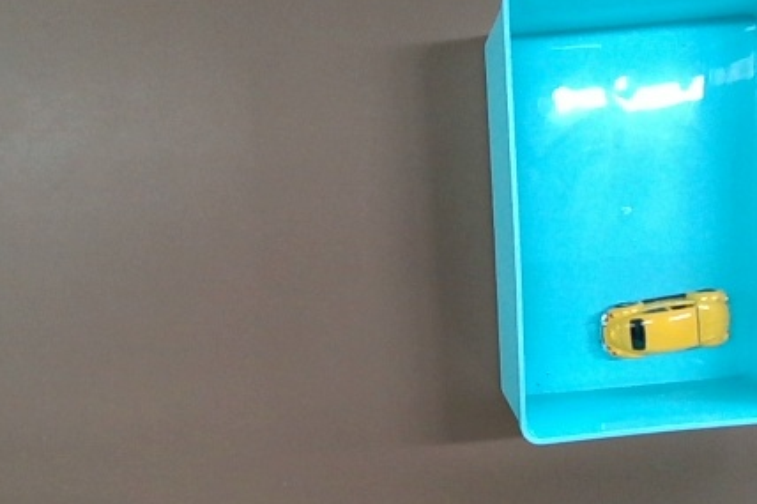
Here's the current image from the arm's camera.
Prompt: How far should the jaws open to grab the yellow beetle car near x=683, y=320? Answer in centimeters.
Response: About 4.4 cm

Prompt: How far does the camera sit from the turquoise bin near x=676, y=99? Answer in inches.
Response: About 21.9 in

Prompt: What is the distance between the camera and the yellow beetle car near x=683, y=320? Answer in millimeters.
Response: About 557 mm

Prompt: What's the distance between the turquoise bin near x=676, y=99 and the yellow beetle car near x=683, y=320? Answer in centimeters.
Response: About 18.2 cm

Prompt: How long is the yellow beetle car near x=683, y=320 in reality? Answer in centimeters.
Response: About 10.4 cm

